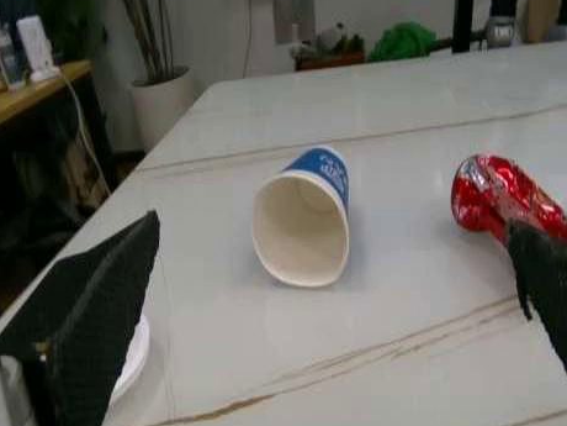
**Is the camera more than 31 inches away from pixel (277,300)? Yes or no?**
No.

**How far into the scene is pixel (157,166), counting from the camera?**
About 24.1 inches.

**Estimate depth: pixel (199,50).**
About 99.9 inches.

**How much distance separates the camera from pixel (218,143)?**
About 25.3 inches.

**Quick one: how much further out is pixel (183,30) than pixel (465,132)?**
About 77.7 inches.

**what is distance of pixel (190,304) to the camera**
About 14.4 inches.

